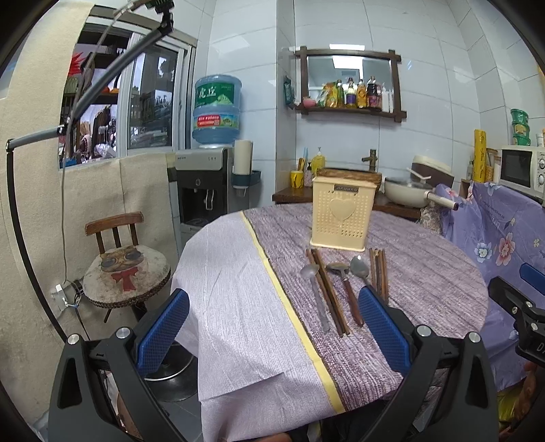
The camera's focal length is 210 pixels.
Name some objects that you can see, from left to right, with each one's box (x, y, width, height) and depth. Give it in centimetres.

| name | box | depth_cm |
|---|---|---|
| wooden chair | [83, 212, 87, 111] | 48.0 |
| blue water bottle | [192, 74, 50, 70] | 88.7 |
| yellow cup | [290, 170, 14, 18] | 130.2 |
| wood framed mirror | [295, 46, 112, 77] | 114.8 |
| metal spoon | [300, 264, 30, 69] | 36.2 |
| beige plastic basket | [310, 176, 66, 76] | 43.0 |
| wooden chopstick | [311, 249, 40, 86] | 32.3 |
| yellow soap bottle | [311, 147, 15, 29] | 132.3 |
| metal spoon | [326, 262, 38, 65] | 35.5 |
| metal spoon | [349, 255, 21, 31] | 36.2 |
| white frying pan | [384, 168, 74, 42] | 86.2 |

